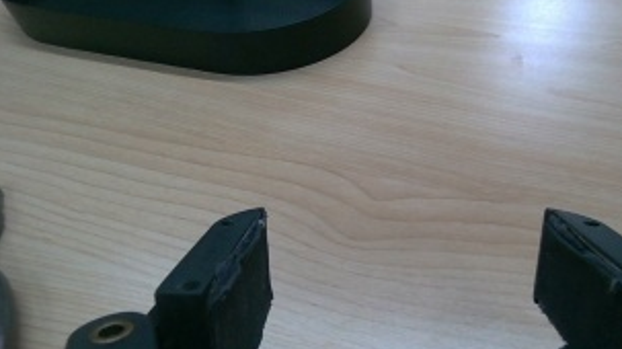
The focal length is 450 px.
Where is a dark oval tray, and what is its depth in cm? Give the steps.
Pixel: (243, 3)
Edges: (17, 20), (368, 20)
Size in the image = 368 - 17 = 351 px
True size ~ 25.2 cm
Distance = focal length * true size / size in the image = 450 * 25.2 / 351 = 32.3 cm
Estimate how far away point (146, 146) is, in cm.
24.6
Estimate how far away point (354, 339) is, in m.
0.169
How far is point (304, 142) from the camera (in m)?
0.241
